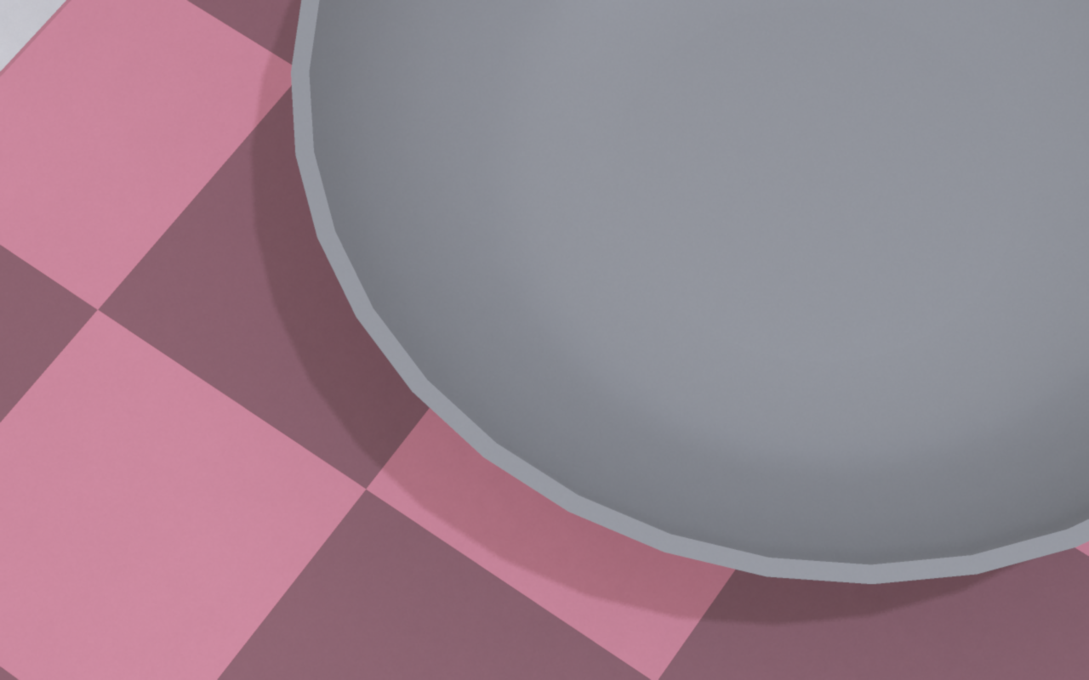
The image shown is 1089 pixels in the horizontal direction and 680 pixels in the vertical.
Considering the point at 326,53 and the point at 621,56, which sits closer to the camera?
the point at 326,53

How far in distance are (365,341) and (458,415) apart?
0.186 ft

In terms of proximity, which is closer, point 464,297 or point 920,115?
point 464,297

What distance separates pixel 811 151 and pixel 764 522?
0.261ft

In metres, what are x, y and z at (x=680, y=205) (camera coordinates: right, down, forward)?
(0.024, -0.024, 0.407)

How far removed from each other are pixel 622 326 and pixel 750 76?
56mm

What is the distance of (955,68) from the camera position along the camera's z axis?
0.418m

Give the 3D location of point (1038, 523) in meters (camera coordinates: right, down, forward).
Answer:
(0.076, 0.028, 0.354)

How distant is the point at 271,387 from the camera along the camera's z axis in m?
0.398

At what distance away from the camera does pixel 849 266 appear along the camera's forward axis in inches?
15.81

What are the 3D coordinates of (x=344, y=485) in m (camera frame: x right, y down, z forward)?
(-0.034, 0.025, 0.390)

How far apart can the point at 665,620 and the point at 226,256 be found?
0.103m

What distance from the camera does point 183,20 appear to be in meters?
0.430

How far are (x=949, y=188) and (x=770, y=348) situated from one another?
4.5cm

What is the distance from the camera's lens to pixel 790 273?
1.316 feet

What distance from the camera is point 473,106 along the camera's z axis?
408 mm

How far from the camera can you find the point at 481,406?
365 mm

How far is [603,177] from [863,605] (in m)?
0.090

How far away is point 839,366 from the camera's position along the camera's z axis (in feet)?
1.291

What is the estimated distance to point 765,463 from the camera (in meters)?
0.380
